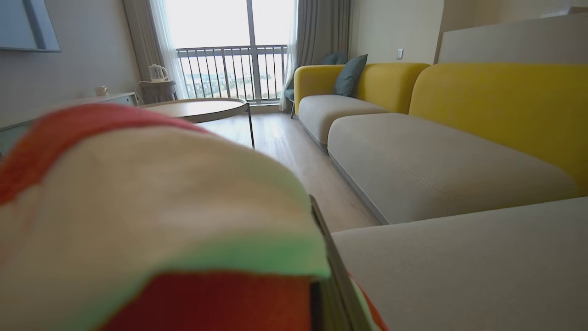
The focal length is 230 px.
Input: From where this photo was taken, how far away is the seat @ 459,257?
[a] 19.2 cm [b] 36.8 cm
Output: b
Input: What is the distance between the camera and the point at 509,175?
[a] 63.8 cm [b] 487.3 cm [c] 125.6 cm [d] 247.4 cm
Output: a
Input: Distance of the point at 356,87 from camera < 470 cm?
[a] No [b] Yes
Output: b
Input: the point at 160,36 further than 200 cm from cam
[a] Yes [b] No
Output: a
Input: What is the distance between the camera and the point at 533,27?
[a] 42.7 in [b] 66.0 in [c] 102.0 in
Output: a
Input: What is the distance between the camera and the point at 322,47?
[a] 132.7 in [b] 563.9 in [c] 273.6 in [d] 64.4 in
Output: a
